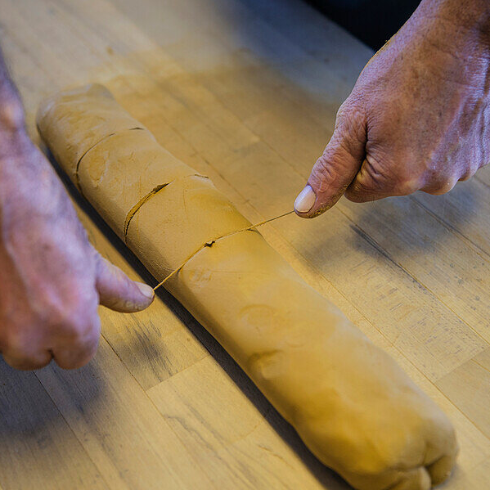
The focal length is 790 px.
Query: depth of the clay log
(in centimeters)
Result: 55.7 cm.
